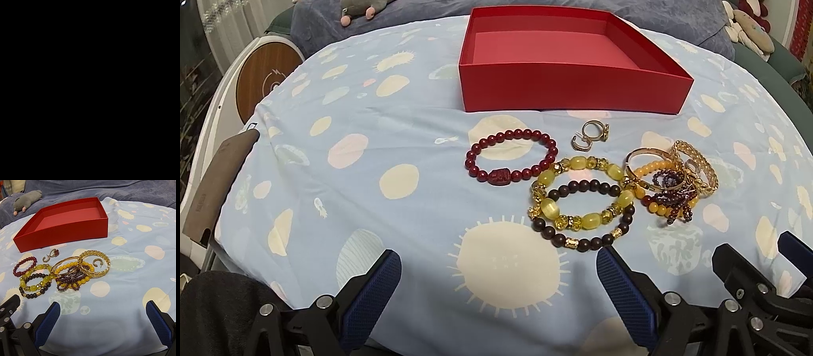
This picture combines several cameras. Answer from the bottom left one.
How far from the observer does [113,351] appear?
0.319 ft

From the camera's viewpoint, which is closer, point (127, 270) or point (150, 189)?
point (127, 270)

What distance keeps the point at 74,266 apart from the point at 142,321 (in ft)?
0.46

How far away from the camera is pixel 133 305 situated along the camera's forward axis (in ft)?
0.43

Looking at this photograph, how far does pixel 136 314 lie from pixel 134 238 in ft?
0.56

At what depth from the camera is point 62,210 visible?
1.283ft

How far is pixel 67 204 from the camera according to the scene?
1.218 feet

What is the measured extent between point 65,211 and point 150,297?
42.5 centimetres

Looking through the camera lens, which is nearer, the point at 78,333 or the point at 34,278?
the point at 78,333

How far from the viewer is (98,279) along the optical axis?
167mm

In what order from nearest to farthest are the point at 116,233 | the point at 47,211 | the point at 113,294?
the point at 113,294, the point at 116,233, the point at 47,211

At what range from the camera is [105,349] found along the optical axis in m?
0.10

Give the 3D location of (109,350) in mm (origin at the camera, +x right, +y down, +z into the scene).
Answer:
(22, 99, 98)

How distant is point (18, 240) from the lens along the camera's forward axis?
22.5cm

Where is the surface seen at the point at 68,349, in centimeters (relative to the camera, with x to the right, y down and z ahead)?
(-3.0, 10.3, 10.6)

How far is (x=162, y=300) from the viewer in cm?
12.4

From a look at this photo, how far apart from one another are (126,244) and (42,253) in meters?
0.19

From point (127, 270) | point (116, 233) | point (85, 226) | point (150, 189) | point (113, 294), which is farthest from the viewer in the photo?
point (150, 189)

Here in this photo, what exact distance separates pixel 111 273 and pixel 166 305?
0.10 m

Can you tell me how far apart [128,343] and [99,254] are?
0.518 feet

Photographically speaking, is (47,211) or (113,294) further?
(47,211)

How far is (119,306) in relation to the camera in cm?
13.4

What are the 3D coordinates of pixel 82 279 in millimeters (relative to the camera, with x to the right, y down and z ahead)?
(-10, 17, 167)
